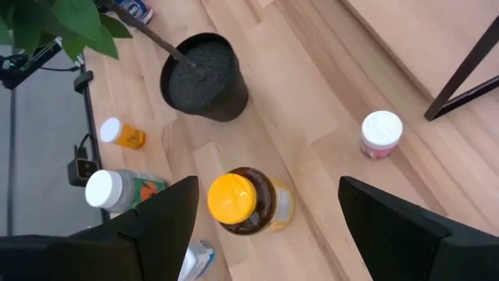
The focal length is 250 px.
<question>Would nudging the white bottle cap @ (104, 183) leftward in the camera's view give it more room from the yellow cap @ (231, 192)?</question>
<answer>yes</answer>
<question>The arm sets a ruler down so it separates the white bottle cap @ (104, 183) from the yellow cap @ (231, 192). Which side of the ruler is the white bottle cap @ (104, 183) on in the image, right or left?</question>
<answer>left</answer>
